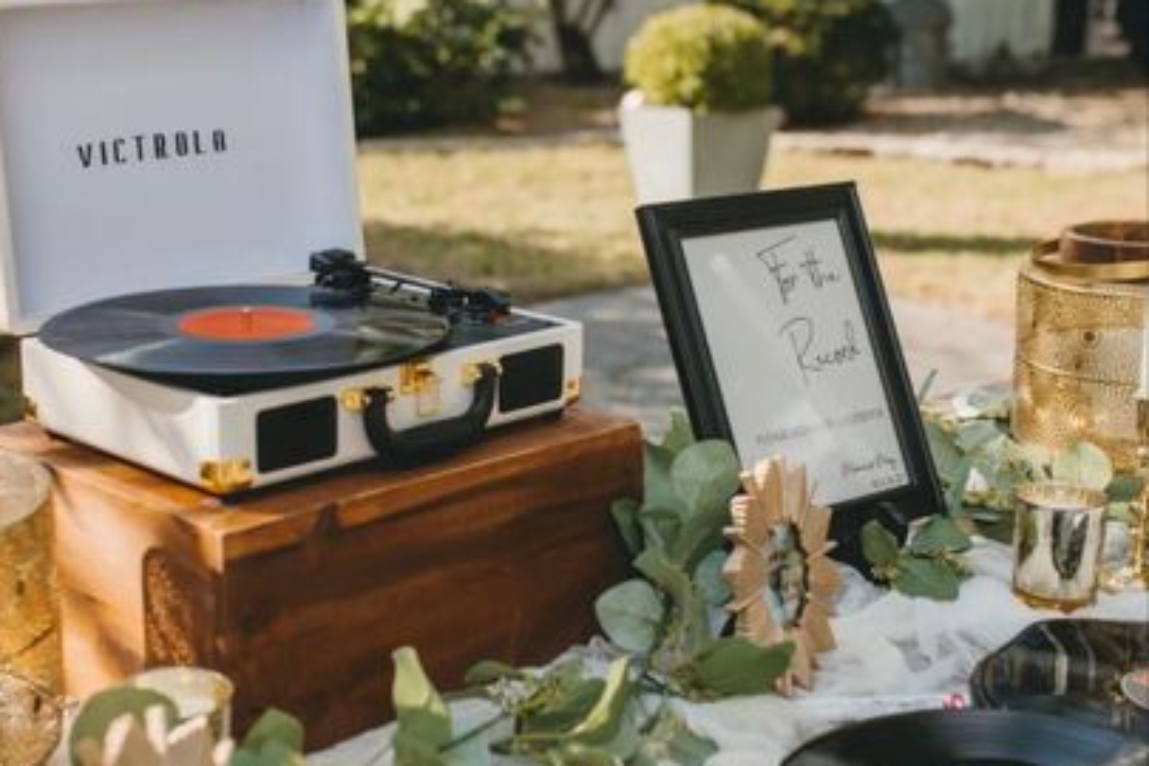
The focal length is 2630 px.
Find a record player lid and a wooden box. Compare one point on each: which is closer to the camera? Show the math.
Record player lid: at (151, 137), depth ≈ 201.1 cm
Wooden box: at (339, 565), depth ≈ 170.1 cm
Depths: 170.1 < 201.1
Closer to the camera: wooden box
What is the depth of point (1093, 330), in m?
2.140
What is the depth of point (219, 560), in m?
1.630
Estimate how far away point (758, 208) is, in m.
1.975
